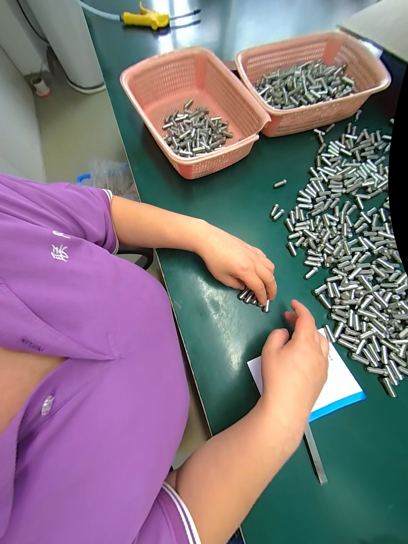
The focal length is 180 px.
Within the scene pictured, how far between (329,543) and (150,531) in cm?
23.2

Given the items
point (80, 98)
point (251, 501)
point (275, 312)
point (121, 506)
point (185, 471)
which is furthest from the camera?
point (80, 98)

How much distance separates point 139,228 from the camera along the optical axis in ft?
0.949

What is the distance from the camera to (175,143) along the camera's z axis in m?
0.391

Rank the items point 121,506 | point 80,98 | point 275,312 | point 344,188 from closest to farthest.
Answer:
point 121,506
point 275,312
point 344,188
point 80,98

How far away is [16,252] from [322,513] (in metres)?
0.476

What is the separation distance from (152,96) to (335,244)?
519 millimetres

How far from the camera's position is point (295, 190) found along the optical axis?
14.93 inches

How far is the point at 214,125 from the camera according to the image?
410mm

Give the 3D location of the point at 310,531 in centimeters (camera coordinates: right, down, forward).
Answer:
(13.8, 33.6, 23.7)

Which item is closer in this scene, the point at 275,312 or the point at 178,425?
the point at 178,425

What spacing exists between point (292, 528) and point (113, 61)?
1.348m

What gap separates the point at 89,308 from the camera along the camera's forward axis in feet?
0.614

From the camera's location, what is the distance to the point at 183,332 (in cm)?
30.2

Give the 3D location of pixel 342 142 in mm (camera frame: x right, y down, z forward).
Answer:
(310, -290, 411)

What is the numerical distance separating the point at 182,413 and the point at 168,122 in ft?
1.870

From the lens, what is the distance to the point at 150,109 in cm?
44.0

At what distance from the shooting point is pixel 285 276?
1.101ft

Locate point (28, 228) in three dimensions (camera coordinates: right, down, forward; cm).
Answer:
(-16.2, -4.0, 16.9)

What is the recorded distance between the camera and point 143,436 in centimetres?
18.0

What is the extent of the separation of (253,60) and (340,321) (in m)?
0.581

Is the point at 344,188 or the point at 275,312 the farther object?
the point at 344,188

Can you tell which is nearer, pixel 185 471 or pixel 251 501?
pixel 251 501
